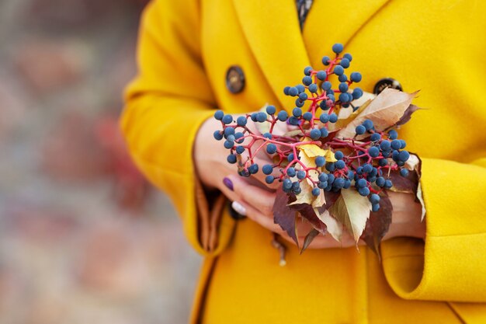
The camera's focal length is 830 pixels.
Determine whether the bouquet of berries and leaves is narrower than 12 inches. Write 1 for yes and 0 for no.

1

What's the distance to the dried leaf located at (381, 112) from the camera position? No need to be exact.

About 29 inches.

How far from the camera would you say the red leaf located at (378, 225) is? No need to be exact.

30 inches.

